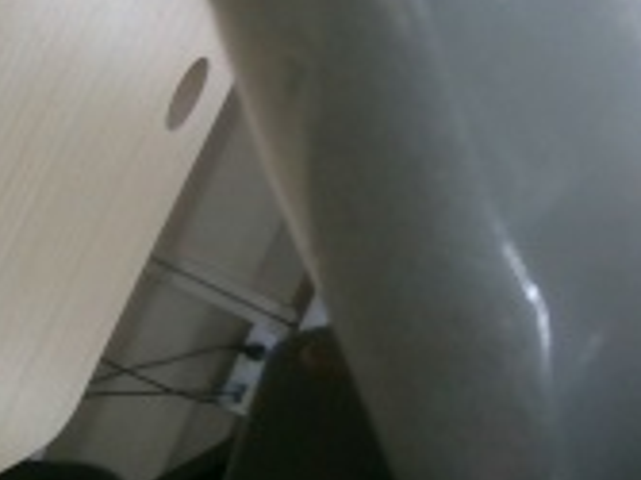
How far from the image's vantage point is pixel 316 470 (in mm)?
67

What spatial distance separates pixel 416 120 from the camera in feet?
0.197

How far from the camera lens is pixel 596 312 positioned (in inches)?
2.48

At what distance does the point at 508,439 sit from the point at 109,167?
17.30 inches

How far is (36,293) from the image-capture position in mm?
482

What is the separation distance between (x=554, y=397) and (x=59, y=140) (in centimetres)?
36.9

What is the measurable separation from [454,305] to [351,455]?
15 mm

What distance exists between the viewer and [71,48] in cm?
36.3

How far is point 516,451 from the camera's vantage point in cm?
6.4

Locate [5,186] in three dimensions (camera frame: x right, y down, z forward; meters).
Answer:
(-0.129, -0.024, 0.376)

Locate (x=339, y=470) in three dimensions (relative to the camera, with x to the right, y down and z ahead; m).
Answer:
(0.002, 0.018, 0.067)

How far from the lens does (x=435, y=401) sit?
0.213 ft

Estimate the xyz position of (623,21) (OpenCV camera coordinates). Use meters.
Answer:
(0.023, -0.017, 0.060)

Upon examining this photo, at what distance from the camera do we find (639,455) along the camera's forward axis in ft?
0.211

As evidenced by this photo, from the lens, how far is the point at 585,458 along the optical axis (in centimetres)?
6.5

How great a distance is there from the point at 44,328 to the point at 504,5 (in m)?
0.502
